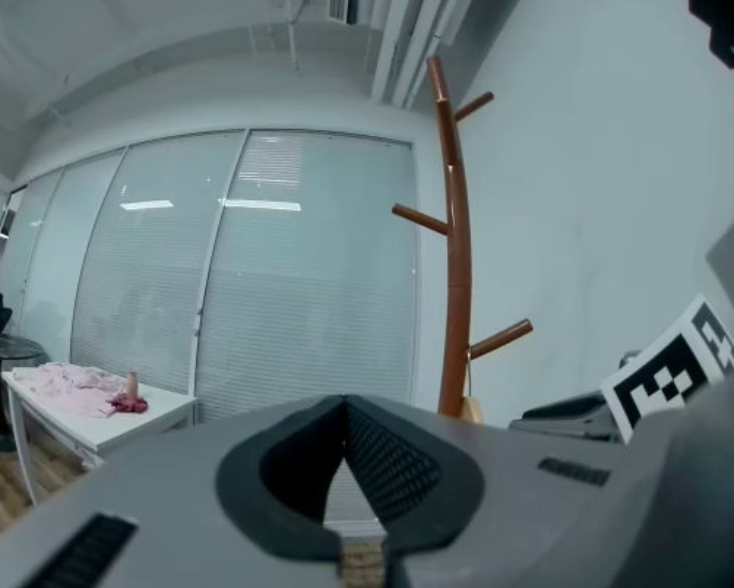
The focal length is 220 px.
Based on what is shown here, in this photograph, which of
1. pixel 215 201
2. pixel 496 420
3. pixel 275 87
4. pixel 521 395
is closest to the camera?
pixel 521 395

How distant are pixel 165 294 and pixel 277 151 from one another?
994mm

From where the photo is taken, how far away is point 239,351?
0.874 metres

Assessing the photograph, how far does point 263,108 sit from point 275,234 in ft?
3.137

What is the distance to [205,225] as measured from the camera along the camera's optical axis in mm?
920

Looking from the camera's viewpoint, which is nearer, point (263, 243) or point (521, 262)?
point (521, 262)

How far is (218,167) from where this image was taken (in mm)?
978

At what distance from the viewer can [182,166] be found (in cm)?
93.3

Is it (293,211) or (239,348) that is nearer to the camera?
(239,348)

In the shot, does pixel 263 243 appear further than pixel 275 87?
No

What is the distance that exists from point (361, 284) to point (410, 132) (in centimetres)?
106.5

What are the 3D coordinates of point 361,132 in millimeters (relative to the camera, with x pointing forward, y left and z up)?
(1154, 8, 978)

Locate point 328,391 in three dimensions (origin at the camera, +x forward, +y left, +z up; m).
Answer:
(0.928, 0.166, -0.436)

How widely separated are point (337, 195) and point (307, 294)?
544 millimetres

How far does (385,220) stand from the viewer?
1.108 metres

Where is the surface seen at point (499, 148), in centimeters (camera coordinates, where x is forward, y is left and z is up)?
(86.3, -64.5, 67.6)

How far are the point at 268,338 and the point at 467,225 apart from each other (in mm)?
902

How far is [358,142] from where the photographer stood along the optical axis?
116.4 cm

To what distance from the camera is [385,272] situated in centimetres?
106.3

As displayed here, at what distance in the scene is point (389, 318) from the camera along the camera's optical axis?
1.033 metres

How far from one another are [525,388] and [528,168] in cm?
82.7

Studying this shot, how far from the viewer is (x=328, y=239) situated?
103.2 cm

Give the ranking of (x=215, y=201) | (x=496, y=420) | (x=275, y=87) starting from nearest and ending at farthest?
(x=496, y=420) → (x=215, y=201) → (x=275, y=87)
